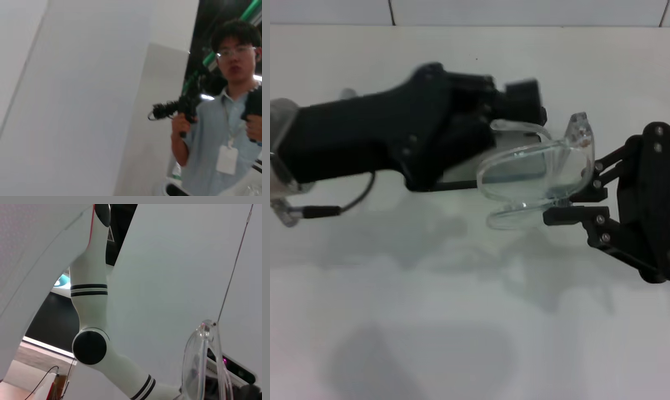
additional distance the point at 182,53 beyond the person at 229,122 ... 39.5 in
additional distance the point at 204,22 beyond the point at 109,136 ... 123.7 in
additional distance the point at 201,28 beyond the point at 102,38 ... 126.5 in
